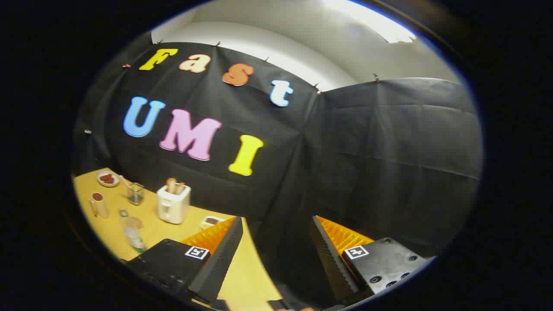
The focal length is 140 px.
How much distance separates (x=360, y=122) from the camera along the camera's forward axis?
711 mm

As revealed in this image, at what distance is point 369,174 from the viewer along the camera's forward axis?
0.588 m

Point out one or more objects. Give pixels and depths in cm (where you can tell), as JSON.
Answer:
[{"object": "table", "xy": [242, 268]}, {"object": "bottle", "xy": [131, 231]}, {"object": "toaster", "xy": [173, 204], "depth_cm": 44.0}]

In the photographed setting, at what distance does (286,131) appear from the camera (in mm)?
1028

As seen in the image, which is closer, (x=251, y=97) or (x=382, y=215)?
(x=382, y=215)

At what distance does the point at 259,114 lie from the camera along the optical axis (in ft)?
3.023

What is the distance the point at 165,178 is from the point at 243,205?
58.4 centimetres

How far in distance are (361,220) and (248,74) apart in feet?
4.109

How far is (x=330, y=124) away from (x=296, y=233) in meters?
0.916

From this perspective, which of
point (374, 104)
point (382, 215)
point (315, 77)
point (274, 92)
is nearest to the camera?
point (382, 215)

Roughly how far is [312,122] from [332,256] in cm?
112.6

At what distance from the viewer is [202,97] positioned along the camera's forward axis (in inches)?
28.35

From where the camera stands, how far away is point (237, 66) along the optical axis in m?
0.788

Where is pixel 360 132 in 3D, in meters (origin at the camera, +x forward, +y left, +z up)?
(0.703, -0.454, 0.186)

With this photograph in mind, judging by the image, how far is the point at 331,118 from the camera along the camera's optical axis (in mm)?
945

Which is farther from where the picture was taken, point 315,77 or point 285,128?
point 315,77

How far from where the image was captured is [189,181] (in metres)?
0.743

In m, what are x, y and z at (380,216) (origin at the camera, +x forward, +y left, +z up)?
(0.457, -0.435, -0.276)
